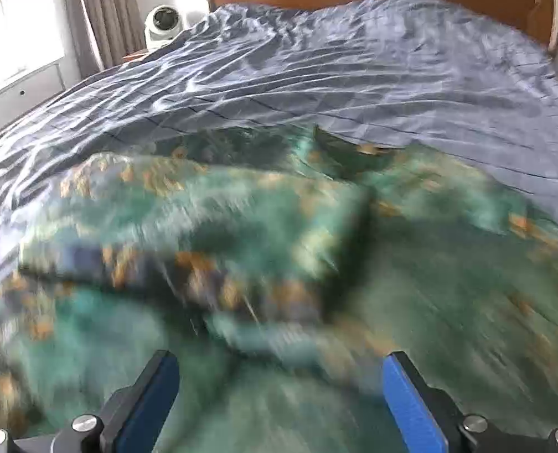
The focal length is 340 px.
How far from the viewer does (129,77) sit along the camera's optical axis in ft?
2.820

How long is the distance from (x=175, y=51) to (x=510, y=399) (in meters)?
1.306

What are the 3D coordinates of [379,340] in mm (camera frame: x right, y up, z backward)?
(58, -65, -184)

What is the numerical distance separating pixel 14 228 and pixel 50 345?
246 mm

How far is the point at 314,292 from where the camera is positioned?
0.698ft

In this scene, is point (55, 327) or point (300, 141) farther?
point (300, 141)

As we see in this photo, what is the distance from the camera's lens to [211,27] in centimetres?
123.2

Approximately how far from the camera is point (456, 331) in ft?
0.589

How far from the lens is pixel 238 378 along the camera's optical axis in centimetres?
18.7

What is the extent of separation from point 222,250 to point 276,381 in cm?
10.2

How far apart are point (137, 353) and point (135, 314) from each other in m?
0.033

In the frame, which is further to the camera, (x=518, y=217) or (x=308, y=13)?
(x=308, y=13)

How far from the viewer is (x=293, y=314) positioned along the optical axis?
0.207 meters

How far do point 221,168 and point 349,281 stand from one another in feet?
0.600

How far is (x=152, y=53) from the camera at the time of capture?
106.2 cm

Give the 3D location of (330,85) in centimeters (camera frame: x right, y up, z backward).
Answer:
(10.2, 28.6, -64.7)

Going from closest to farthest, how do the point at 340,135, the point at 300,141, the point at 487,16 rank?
the point at 300,141, the point at 340,135, the point at 487,16

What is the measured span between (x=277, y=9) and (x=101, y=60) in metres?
1.194

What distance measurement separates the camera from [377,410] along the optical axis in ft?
0.536

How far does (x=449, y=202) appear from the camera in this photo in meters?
0.308

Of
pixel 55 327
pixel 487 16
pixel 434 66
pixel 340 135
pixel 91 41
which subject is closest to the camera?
pixel 55 327

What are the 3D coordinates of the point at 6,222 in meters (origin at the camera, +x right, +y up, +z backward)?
(-0.371, 0.018, -0.362)

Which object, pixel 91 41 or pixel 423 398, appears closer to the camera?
pixel 423 398
